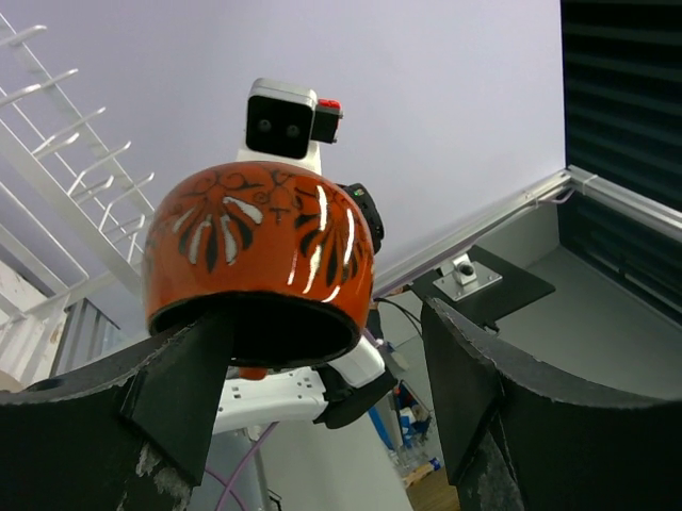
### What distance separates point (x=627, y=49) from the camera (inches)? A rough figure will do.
95 in

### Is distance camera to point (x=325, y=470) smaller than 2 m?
nope

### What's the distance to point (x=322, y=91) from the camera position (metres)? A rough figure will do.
0.64 m

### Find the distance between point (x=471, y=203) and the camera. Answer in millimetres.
866 mm

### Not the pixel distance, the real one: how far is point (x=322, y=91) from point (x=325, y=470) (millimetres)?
2768 mm

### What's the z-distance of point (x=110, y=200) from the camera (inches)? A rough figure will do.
25 in

